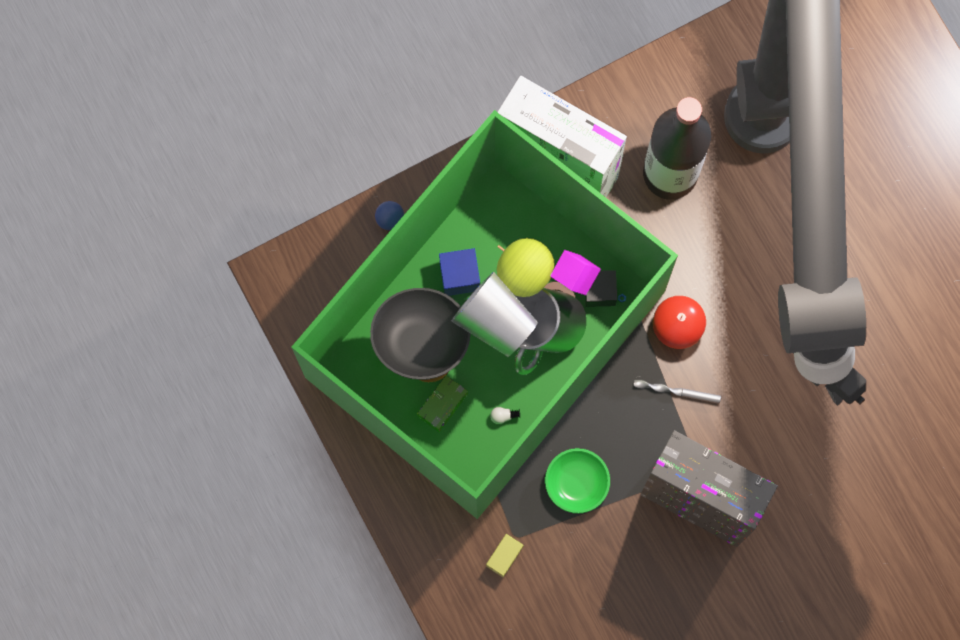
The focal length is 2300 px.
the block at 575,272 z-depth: 2.9 m
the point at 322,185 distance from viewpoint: 3.9 m
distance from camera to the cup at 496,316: 2.9 m
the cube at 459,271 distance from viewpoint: 3.1 m
